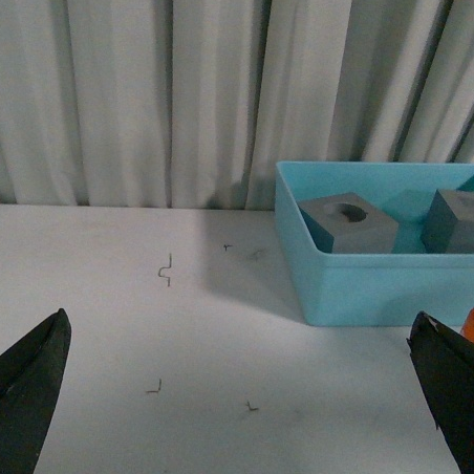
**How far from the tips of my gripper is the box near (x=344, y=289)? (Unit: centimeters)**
36.2 cm.

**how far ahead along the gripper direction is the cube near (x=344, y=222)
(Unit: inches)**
13.8 in.

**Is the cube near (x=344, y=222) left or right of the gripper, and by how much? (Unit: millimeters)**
Right: 169 mm.

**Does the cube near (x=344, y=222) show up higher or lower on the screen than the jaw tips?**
Higher.

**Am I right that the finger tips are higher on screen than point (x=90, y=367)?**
Yes.

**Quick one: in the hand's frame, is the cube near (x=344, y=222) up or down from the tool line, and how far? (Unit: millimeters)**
Down: 170 mm.

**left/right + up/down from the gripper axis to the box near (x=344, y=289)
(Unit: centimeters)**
Right: 14.7 cm / down: 20.0 cm.

